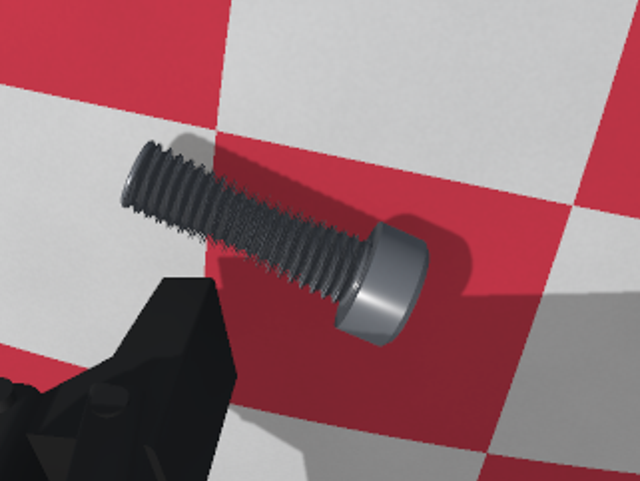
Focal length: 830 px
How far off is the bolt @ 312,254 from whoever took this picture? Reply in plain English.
The distance from the camera to the bolt @ 312,254 comes out to 10.6 cm.
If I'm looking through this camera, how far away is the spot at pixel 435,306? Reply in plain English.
The range from the camera to the spot at pixel 435,306 is 12.1 cm.
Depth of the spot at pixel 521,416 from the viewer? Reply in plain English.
In this image, the depth of the spot at pixel 521,416 is roughly 13.0 cm.
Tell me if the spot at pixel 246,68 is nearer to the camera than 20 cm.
yes
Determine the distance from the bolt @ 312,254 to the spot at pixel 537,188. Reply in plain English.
Between the bolt @ 312,254 and the spot at pixel 537,188, the distance is 3.1 cm.
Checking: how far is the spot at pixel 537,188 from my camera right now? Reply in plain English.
The picture puts the spot at pixel 537,188 at a depth of 10.8 cm.
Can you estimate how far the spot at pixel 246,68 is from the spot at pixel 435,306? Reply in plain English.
Going straight from the spot at pixel 435,306 to the spot at pixel 246,68 covers 4.4 cm.
